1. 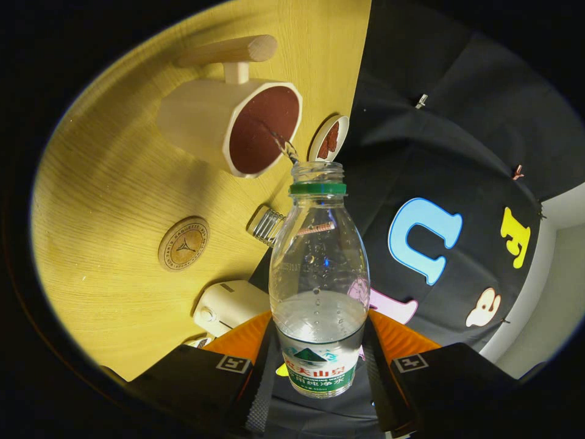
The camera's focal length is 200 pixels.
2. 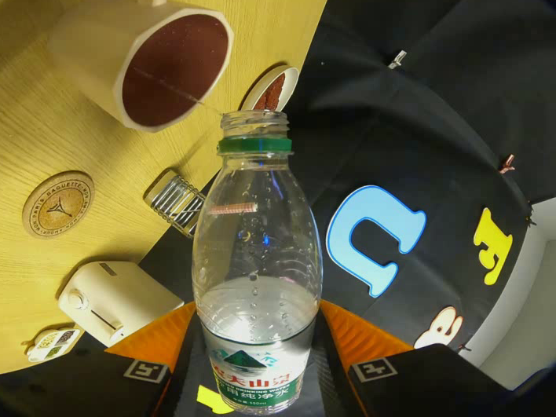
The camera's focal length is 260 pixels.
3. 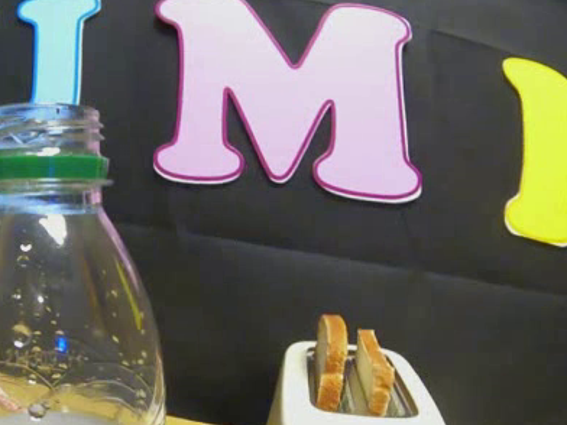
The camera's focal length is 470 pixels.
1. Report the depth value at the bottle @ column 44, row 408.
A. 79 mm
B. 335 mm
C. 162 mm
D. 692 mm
A. 79 mm
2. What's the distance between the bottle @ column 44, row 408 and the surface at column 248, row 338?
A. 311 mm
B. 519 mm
B. 519 mm
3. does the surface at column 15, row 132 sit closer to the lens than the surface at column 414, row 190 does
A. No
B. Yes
B. Yes
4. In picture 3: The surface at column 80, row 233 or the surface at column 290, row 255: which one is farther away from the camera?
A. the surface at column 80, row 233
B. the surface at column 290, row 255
B. the surface at column 290, row 255
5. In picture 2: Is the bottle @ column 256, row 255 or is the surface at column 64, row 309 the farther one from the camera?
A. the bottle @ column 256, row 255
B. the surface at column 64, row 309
B. the surface at column 64, row 309
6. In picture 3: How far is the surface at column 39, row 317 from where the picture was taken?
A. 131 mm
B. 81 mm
B. 81 mm
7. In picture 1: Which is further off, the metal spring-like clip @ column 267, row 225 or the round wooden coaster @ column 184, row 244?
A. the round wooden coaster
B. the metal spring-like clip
B. the metal spring-like clip
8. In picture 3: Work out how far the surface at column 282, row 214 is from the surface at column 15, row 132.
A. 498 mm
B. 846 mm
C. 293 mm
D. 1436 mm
A. 498 mm
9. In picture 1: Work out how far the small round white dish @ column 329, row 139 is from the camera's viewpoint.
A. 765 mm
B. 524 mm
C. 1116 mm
B. 524 mm
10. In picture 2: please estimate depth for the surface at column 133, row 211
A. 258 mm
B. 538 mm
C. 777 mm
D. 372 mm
D. 372 mm
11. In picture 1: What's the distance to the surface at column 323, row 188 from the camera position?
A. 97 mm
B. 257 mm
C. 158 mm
A. 97 mm
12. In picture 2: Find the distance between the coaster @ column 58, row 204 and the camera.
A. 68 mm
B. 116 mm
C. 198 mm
C. 198 mm
